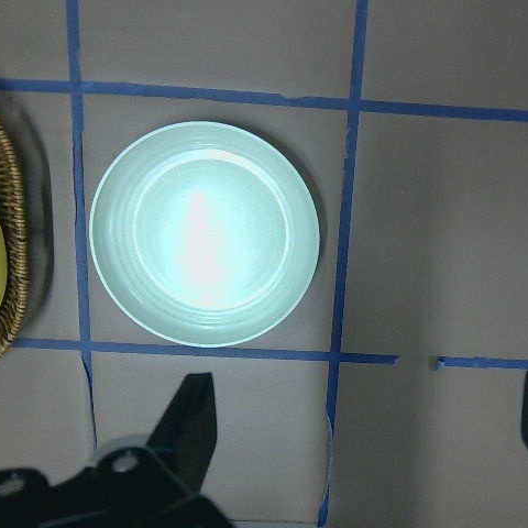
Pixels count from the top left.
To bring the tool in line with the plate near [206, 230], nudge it left.
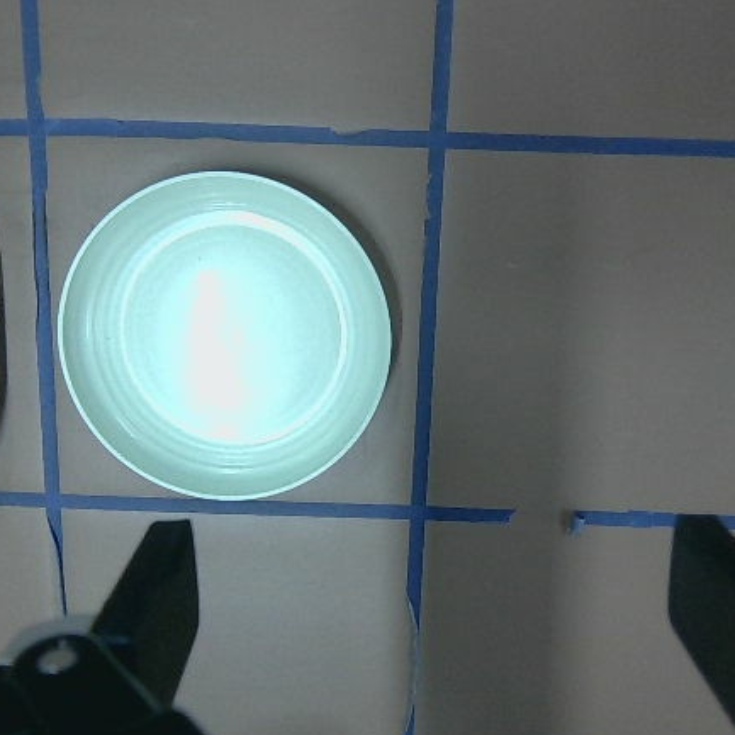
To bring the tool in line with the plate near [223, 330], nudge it left.
